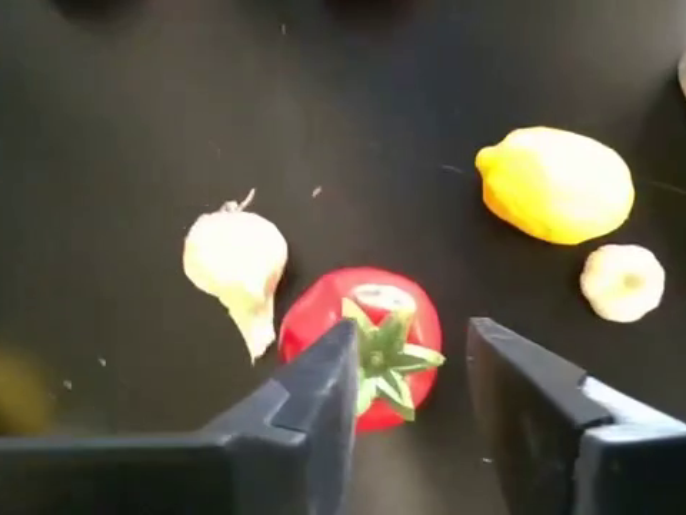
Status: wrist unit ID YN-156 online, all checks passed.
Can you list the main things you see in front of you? Tomato, lemon, onion or garlic bulb, small garlic-like bulb, gripper jaws
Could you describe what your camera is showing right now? My two dark gripper jaws reach toward a red tomato with a green top on a dark surface, with a yellow lemon and two pale bulbs nearby.
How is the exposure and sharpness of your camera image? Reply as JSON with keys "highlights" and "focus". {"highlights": "overexposed", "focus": "slightly soft"}
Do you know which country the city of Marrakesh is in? Morocco
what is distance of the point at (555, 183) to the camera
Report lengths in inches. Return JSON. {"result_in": 7.4}
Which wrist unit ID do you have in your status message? YN-156
